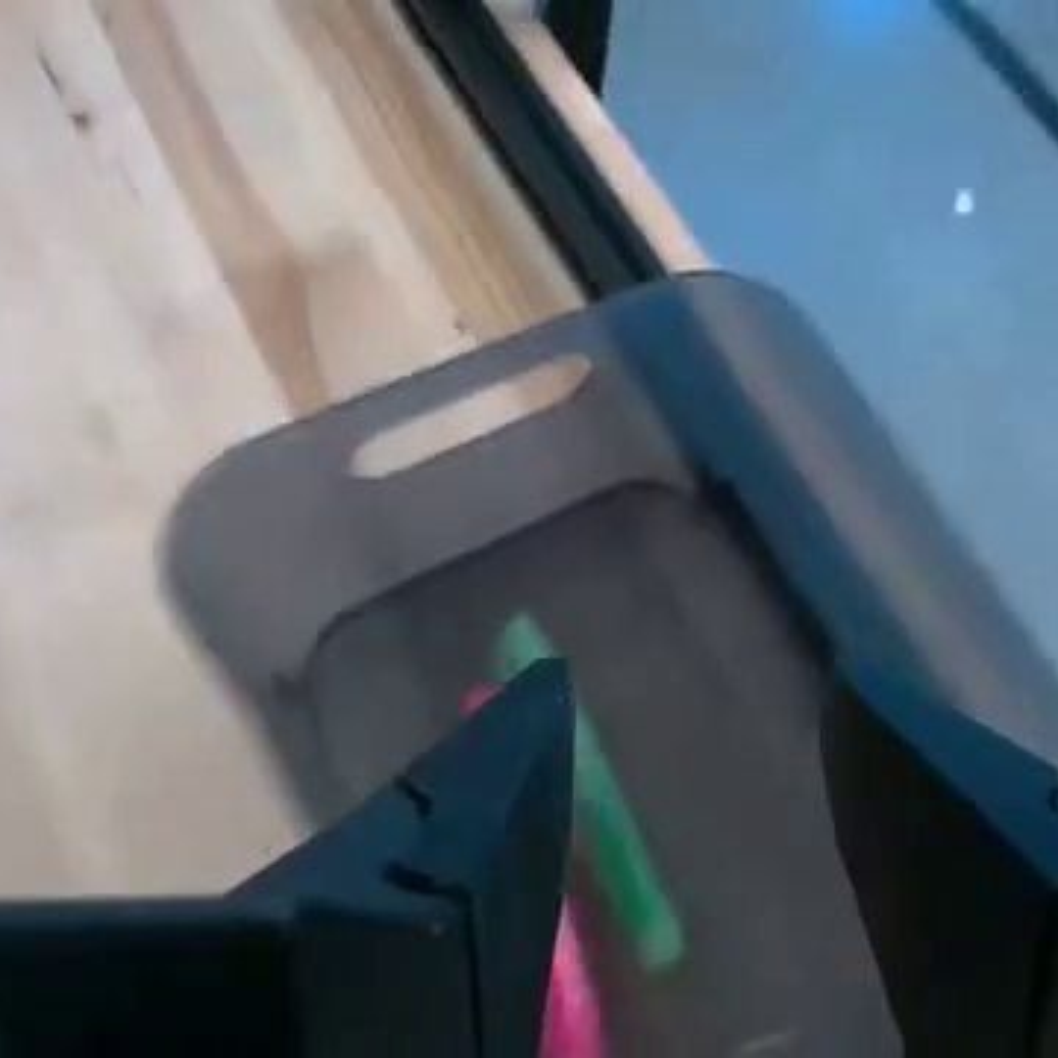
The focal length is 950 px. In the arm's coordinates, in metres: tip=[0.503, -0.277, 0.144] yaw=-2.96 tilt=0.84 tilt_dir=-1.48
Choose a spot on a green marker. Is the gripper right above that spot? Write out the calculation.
Green marker: at (606, 833)
Where the gripper would land: (609, 862)
Offset right in the picture ~ -0.001 m
Offset up in the picture ~ 0.006 m
Picture right, in the arm's axes = (cos(yaw), sin(yaw)) = (cos(-2.96), sin(-2.96)) = (-0.984, -0.181)
Picture up, in the arm's axes = (-sin(yaw), cos(yaw)) = (0.181, -0.984)
Move = offset right * picture right + offset up * picture up = -0.001 * (-0.984, -0.181) + 0.006 * (0.181, -0.984) = (0.002, -0.006) m
Goal = tip + move = (0.503, -0.277) + (0.002, -0.006) = (0.505, -0.283) m
Length of the move = sqrt(0.002**2 + (-0.006)**2) = 0.006 m
Lined up (within 0.02 m)? 0.006 < 0.02, so yes
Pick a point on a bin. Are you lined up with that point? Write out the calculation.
Bin: at (545, 415)
Where the gripper would land: (609, 862)
Offset right in the picture ~ -0.020 m
Offset up in the picture ~ 0.124 m
Picture right, in the arm's axes = (cos(yaw), sin(yaw)) = (cos(-2.96), sin(-2.96)) = (-0.984, -0.181)
Picture up, in the arm's axes = (-sin(yaw), cos(yaw)) = (0.181, -0.984)
Move = offset right * picture right + offset up * picture up = -0.020 * (-0.984, -0.181) + 0.124 * (0.181, -0.984) = (0.042, -0.118) m
Goal = tip + move = (0.503, -0.277) + (0.042, -0.118) = (0.545, -0.395) m
Length of the move = sqrt(0.042**2 + (-0.118)**2) = 0.125 m
Lined up (within 0.02 m)? 0.125 >= 0.02, so no
